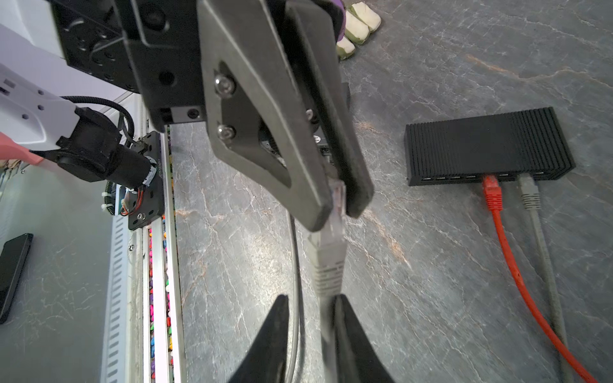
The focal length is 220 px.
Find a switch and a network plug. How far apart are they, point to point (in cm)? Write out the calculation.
Switch: at (490, 146), depth ≈ 22.9 cm
Network plug: at (334, 229), depth ≈ 7.7 cm
Gap in the image plane ≈ 19.1 cm
Depth gap = 22.9 − 7.7 = 15.2 cm
Straight-line distance = √(gap in the image plane² + depth gap²) = √(19.1² + 15.2²) = 24.4 cm
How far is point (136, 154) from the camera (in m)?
0.39
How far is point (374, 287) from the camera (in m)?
0.24
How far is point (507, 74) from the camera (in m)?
0.28
